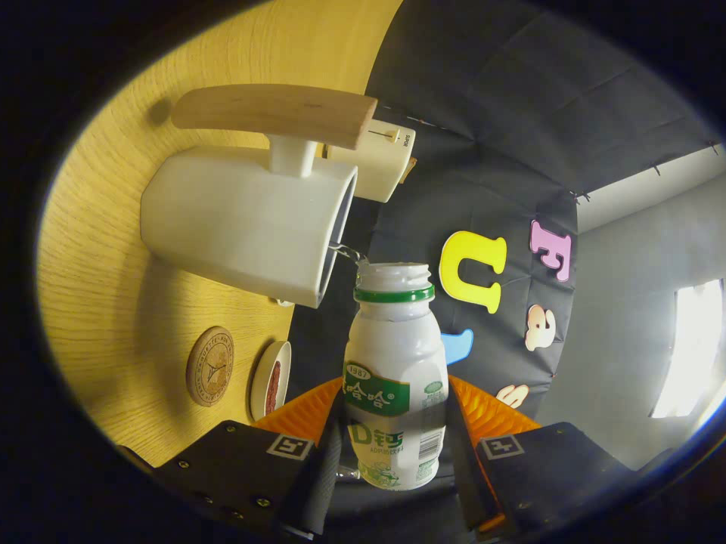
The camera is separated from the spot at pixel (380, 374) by 9.6 centimeters.
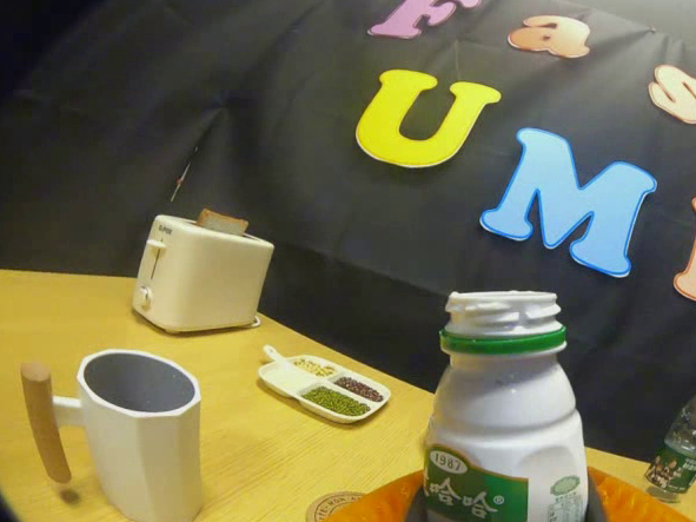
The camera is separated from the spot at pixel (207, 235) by 59.5 centimeters.
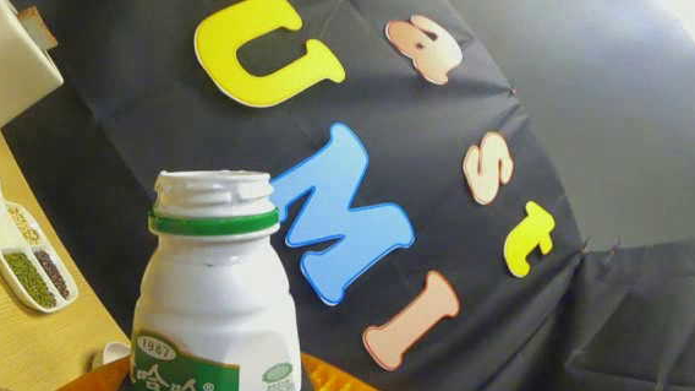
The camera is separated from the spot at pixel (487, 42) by 125.3 centimeters.
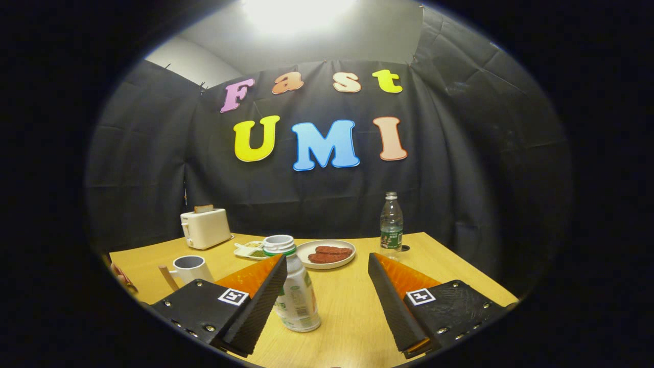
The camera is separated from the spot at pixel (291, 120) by 93.1 centimeters.
